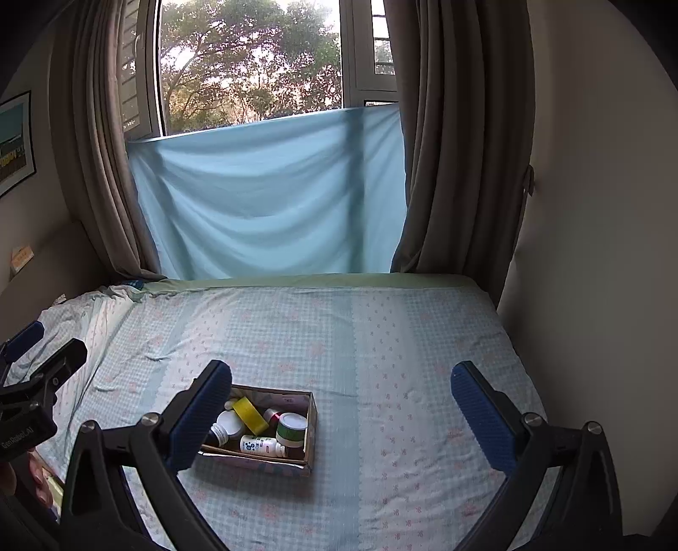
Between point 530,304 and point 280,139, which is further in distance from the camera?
point 280,139

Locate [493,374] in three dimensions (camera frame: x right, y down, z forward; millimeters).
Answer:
(439, 238, 623)

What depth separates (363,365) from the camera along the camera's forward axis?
695mm

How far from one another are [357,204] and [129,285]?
3.763 ft

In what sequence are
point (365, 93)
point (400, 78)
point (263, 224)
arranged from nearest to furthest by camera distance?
point (400, 78)
point (365, 93)
point (263, 224)

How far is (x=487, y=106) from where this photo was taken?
0.592 metres

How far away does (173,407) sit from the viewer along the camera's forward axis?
0.073 metres

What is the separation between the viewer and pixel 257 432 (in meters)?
0.509

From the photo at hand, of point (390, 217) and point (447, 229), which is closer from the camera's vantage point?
point (447, 229)

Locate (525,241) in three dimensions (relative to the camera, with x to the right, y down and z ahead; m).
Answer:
(0.708, -0.187, 0.792)

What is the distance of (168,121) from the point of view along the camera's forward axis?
0.815 meters

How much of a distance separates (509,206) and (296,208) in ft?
2.818

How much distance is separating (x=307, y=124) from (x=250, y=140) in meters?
0.241

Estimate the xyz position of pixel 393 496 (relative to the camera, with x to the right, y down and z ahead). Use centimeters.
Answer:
(11.6, 43.9, 41.7)

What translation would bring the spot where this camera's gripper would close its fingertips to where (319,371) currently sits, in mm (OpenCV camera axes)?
(-54, 184, 557)

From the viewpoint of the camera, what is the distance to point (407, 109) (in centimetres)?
67.9

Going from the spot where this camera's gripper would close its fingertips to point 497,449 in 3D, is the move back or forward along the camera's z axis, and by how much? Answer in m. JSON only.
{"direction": "back", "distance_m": 0.063}

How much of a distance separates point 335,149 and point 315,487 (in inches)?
42.71

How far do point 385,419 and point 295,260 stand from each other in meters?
0.863

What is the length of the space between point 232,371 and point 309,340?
252mm

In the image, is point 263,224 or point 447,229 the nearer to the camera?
point 447,229

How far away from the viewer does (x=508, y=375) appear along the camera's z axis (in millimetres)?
611

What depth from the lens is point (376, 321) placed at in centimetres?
81.4

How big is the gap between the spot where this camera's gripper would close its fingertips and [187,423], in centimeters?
8.0

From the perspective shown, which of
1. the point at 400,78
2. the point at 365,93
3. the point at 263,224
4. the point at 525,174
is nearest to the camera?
the point at 400,78

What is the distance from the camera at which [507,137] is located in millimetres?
649

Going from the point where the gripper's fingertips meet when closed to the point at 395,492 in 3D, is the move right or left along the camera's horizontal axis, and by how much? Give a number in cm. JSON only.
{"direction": "right", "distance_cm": 11.9}
